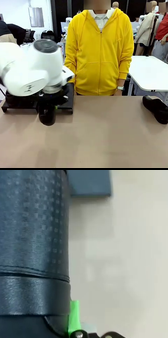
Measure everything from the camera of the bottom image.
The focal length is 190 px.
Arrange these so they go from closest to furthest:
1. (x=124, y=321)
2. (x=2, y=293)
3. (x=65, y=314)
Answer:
(x=2, y=293) → (x=65, y=314) → (x=124, y=321)

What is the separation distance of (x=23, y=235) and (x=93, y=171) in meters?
0.249

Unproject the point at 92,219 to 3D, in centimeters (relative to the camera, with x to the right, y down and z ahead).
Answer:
(1.7, -6.7, 35.9)

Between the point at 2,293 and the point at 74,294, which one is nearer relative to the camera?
the point at 2,293

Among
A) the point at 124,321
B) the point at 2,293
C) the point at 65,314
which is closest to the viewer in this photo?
the point at 2,293

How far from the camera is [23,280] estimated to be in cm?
8.7

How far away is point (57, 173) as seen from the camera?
104 mm

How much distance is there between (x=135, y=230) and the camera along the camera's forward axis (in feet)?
1.169

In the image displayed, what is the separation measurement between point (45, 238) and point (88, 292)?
261 mm

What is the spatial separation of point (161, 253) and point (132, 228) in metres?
0.076

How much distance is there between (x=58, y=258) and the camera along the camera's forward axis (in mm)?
103

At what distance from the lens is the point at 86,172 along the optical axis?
0.972 ft

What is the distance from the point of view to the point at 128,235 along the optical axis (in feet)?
1.165

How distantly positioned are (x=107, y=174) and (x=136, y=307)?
0.248 m

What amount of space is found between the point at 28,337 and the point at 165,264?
1.068 feet

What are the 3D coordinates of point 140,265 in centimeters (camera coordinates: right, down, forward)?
(11.0, 2.1, 34.9)

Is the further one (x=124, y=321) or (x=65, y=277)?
(x=124, y=321)

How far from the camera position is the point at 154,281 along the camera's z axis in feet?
1.135

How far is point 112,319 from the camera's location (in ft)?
1.110

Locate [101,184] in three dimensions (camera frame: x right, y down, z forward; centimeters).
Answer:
(3.1, -11.8, 29.9)

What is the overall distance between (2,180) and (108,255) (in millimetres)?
282

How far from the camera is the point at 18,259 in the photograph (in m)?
0.088

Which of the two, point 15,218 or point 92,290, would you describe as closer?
point 15,218
